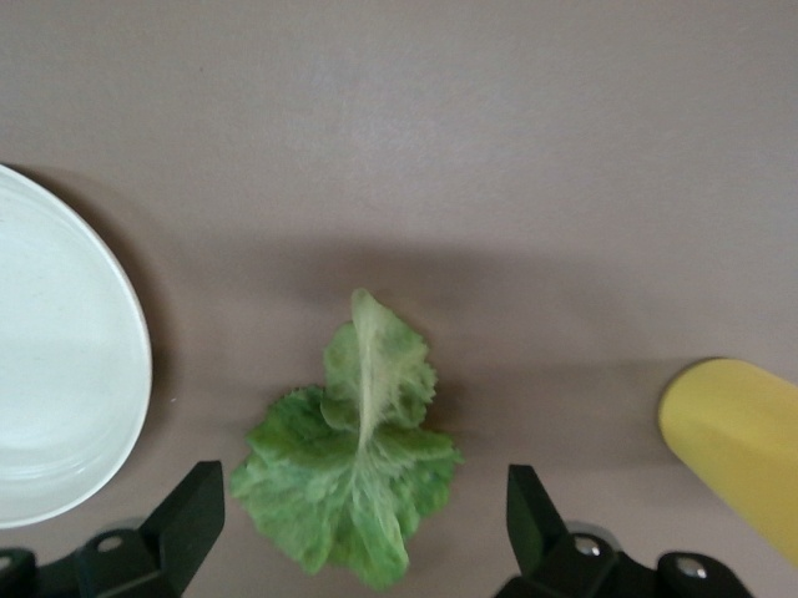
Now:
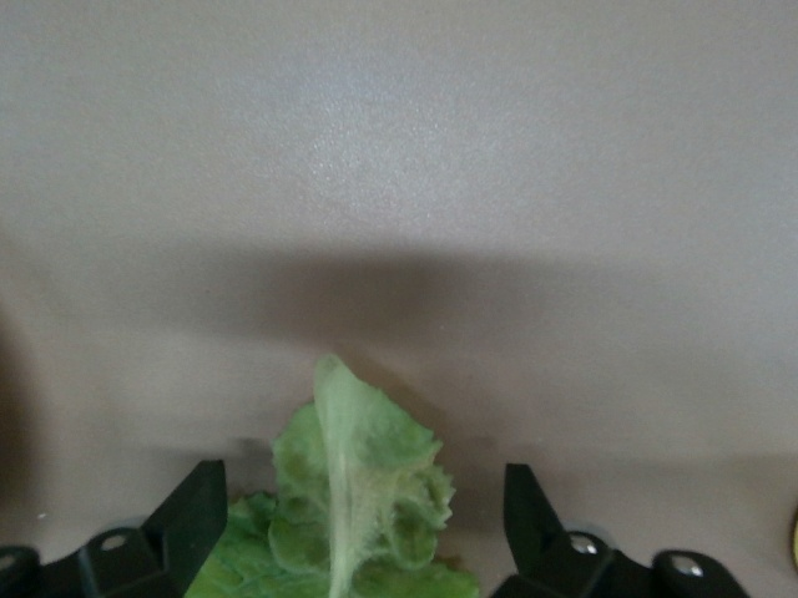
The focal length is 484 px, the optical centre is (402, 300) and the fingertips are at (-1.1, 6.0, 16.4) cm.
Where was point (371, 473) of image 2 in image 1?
[385, 361]
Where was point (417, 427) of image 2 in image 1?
[412, 333]
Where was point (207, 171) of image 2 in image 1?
[279, 177]
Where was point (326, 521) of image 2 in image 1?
[356, 397]
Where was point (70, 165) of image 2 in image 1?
[192, 173]
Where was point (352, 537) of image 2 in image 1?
[373, 403]
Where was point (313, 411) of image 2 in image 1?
[350, 324]
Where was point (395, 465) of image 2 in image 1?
[399, 357]
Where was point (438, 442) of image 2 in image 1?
[425, 345]
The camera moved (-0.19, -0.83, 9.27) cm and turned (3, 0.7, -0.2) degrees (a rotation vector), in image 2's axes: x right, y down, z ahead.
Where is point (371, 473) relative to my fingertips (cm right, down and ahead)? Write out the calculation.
In image 1: (385, 361)
Lens distortion: small
Corrected for the turn = (385, 361) rotated by (-3, -0.7, 0.2) degrees = (379, 387)
Shift in y = 387 − 473 = -86 px
Pixels from centre = 387 − 300 = 87 px
Depth = (focal length × move down − pixels from centre × move ahead) / shift = (484 × (-0.83) − 87 × 9.27) / (-86) = (-401.72 − 806.49) / (-86) = -1208.21 / (-86) = 14.0 cm
Right of the camera = (x − centre x) × depth / focal length = (371 − 402) × 14.0 / 484 = -0.9 cm
Down from the camera = (y − centre y) × depth / focal length = (473 − 300) × 14.0 / 484 = 5.0 cm
Offset = (right, down, depth) − fingertips = (-0.9, 5.0, 14.0) − (-1.1, 6.0, 16.4) = (0.2, -1.0, -2.4) cm
Would closing now pinch that exact spot? maybe
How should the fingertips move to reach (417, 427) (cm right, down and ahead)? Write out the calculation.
In image 1: (412, 333)
Lens distortion: small
Corrected for the turn = (412, 333) rotated by (-3, -0.7, 0.2) degrees = (406, 359)
Shift in y = 359 − 427 = -68 px
Pixels from centre = 359 − 300 = 59 px
Depth = (focal length × move down − pixels from centre × move ahead) / shift = (484 × (-0.83) − 59 × 9.27) / (-68) = (-401.72 − 546.93) / (-68) = -948.65 / (-68) = 14.0 cm
Right of the camera = (x − centre x) × depth / focal length = (417 − 402) × 14.0 / 484 = 0.4 cm
Down from the camera = (y − centre y) × depth / focal length = (427 − 300) × 14.0 / 484 = 3.7 cm
Offset = (right, down, depth) − fingertips = (0.4, 3.7, 14.0) − (-1.1, 6.0, 16.4) = (1.5, -2.3, -2.4) cm
Would closing now pinch that exact spot? no
